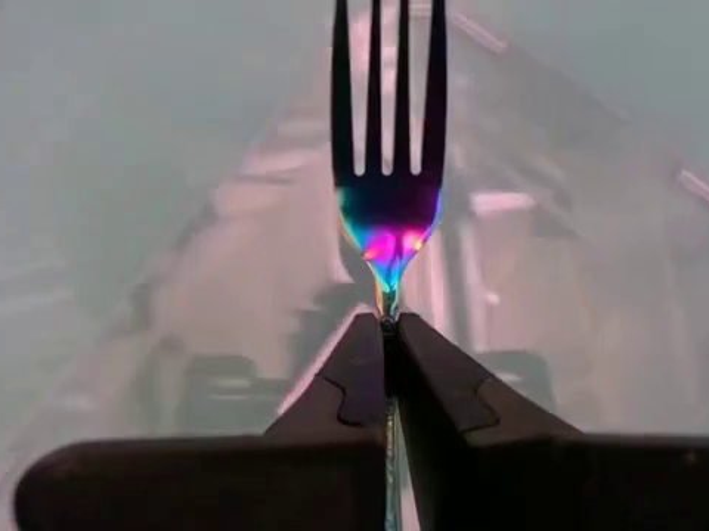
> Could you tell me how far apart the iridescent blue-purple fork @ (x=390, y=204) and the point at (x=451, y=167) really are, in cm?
Approximately 4cm
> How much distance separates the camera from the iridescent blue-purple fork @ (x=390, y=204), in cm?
Approximately 11cm
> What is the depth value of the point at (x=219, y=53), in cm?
Approximately 15cm
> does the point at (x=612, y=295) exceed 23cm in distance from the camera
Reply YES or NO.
NO
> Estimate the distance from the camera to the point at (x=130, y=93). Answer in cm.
Approximately 15cm
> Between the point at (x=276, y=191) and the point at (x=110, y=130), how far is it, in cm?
Approximately 6cm
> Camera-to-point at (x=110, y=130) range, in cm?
Approximately 14cm
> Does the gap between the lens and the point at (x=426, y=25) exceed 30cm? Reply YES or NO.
NO
